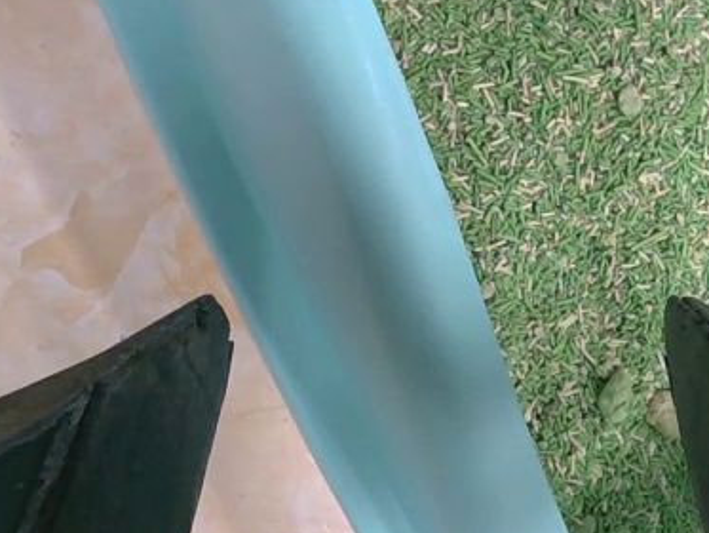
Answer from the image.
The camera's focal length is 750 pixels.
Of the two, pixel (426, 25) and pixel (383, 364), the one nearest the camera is pixel (383, 364).
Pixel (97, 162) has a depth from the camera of 10.6 in.
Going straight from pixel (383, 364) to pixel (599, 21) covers 6.8 in.
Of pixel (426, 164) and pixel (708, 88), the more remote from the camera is pixel (708, 88).
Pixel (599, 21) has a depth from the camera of 10.1 in.
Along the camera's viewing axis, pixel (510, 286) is 10.5 in out.
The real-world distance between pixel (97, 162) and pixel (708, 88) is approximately 9.0 in.
